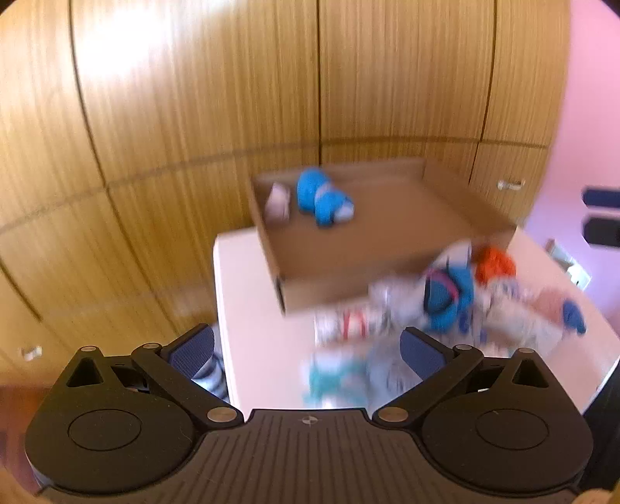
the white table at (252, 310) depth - 28 cm.
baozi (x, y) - Not in this picture.
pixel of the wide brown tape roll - Can't see any wide brown tape roll.
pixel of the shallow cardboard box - (387, 248)
